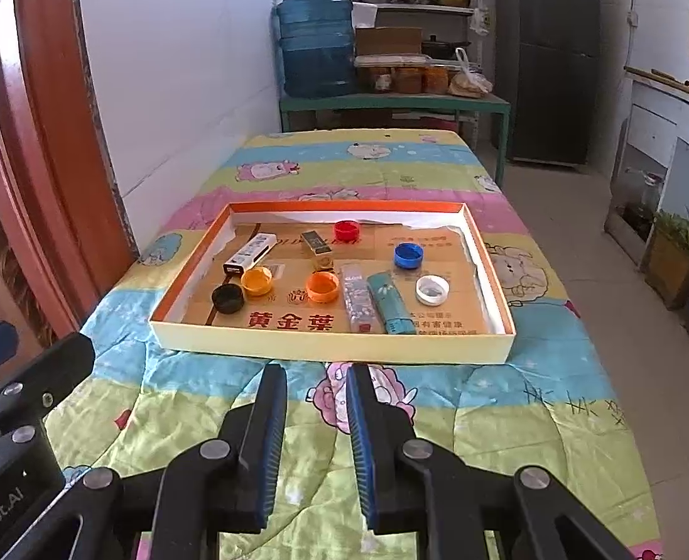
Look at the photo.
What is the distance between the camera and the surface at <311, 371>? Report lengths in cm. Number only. 29.4
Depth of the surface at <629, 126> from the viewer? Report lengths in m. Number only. 1.193
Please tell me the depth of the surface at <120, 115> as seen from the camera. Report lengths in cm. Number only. 38.9
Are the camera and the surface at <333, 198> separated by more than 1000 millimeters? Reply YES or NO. NO
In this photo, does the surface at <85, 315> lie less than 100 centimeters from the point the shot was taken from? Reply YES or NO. YES
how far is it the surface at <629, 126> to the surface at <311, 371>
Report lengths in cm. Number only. 168.1
